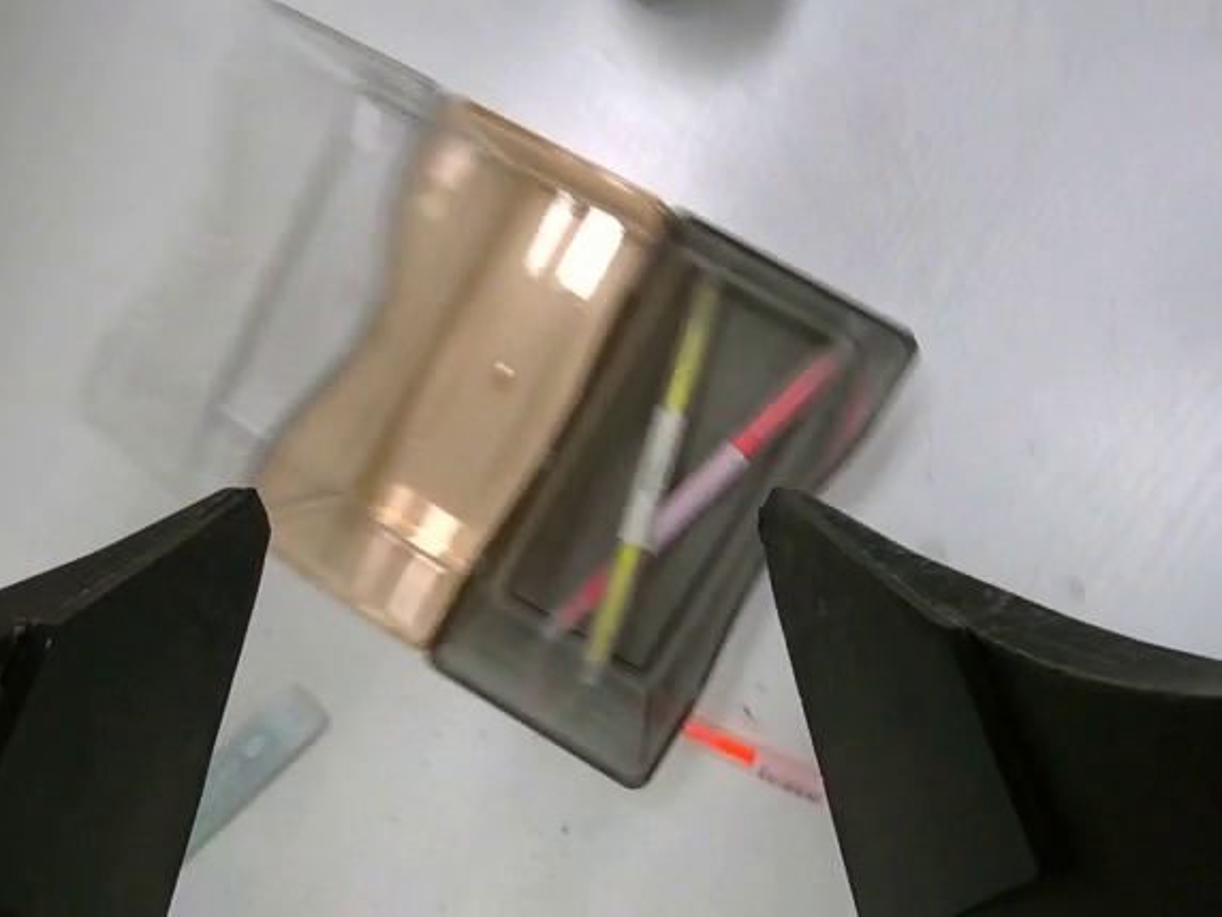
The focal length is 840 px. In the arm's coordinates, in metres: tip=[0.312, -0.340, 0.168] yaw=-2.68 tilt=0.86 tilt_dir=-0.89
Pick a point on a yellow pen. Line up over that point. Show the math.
Yellow pen: at (669, 420)
Where the gripper would land: (639, 435)
Offset right in the image ≈ 0.012 m
Offset up in the image ≈ 0.006 m
Image right, in the arm's axes = (cos(yaw), sin(yaw)) = (cos(-2.68), sin(-2.68)) = (-0.895, -0.445)
Image up, in the arm's axes = (-sin(yaw), cos(yaw)) = (0.445, -0.895)
Move = offset right · image right + offset up · image up = 0.012 · (-0.895, -0.445) + 0.006 · (0.445, -0.895) = (-0.008, -0.011) m
Target = tip + move = (0.312, -0.340) + (-0.008, -0.011) = (0.304, -0.351) m
Distance to move = √((-0.008)² + (-0.011)²) = 0.014 m
Lined up already (within 0.02 m)? 0.014 < 0.02, so yes
